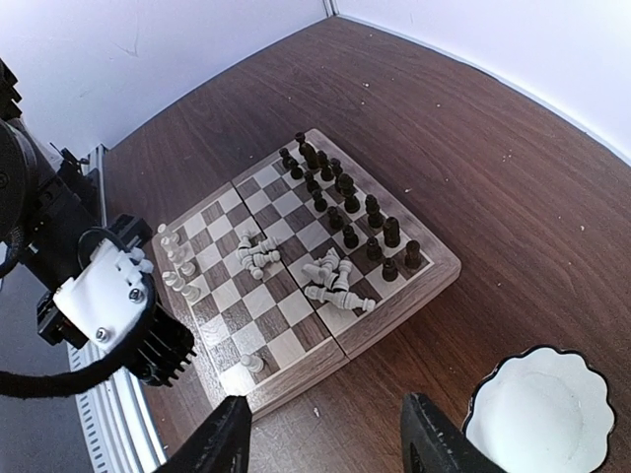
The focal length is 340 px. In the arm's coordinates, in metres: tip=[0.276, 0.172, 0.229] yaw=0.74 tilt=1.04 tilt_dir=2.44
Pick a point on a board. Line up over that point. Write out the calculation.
Board: at (306, 339)
Where the gripper would land: (379, 427)
Gap right in the picture ≈ -0.062 m
Gap up in the picture ≈ 0.086 m
Picture right, in the arm's axes = (cos(yaw), sin(yaw)) = (cos(0.74), sin(0.74)) = (0.738, 0.674)
Picture up, in the arm's axes = (-sin(yaw), cos(yaw)) = (-0.674, 0.738)
Move = gap right × picture right + gap up × picture up = -0.062 × (0.738, 0.674) + 0.086 × (-0.674, 0.738) = (-0.104, 0.022) m
Goal = tip + move = (0.276, 0.172) + (-0.104, 0.022) = (0.172, 0.194) m
Length of the move = √((-0.104)² + 0.022²) = 0.106 m
Lined up to begin with (within 0.02 m)? 0.106 ≥ 0.02, so no
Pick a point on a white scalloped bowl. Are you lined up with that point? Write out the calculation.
White scalloped bowl: at (539, 418)
Where the gripper would land: (379, 427)
Gap right in the picture ≈ 0.148 m
Gap up in the picture ≈ -0.017 m (measured parallel to the ground, though from here the point appears above the landing spot)
Picture right, in the arm's axes = (cos(yaw), sin(yaw)) = (cos(0.74), sin(0.74)) = (0.738, 0.674)
Picture up, in the arm's axes = (-sin(yaw), cos(yaw)) = (-0.674, 0.738)
Move = gap right × picture right + gap up × picture up = 0.148 × (0.738, 0.674) + (-0.017) × (-0.674, 0.738) = (0.121, 0.087) m
Goal = tip + move = (0.276, 0.172) + (0.121, 0.087) = (0.397, 0.259) m
Length of the move = √(0.121² + 0.087²) = 0.149 m
Lined up (within 0.02 m)? 0.149 ≥ 0.02, so no
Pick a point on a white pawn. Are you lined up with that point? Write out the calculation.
White pawn: at (252, 362)
Where the gripper would land: (379, 427)
Gap right in the picture ≈ -0.109 m
Gap up in the picture ≈ 0.063 m
Picture right, in the arm's axes = (cos(yaw), sin(yaw)) = (cos(0.74), sin(0.74)) = (0.738, 0.674)
Picture up, in the arm's axes = (-sin(yaw), cos(yaw)) = (-0.674, 0.738)
Move = gap right × picture right + gap up × picture up = -0.109 × (0.738, 0.674) + 0.063 × (-0.674, 0.738) = (-0.123, -0.027) m
Goal = tip + move = (0.276, 0.172) + (-0.123, -0.027) = (0.153, 0.145) m
Length of the move = √((-0.123)² + (-0.027)²) = 0.126 m
Lined up (within 0.02 m)? 0.126 ≥ 0.02, so no
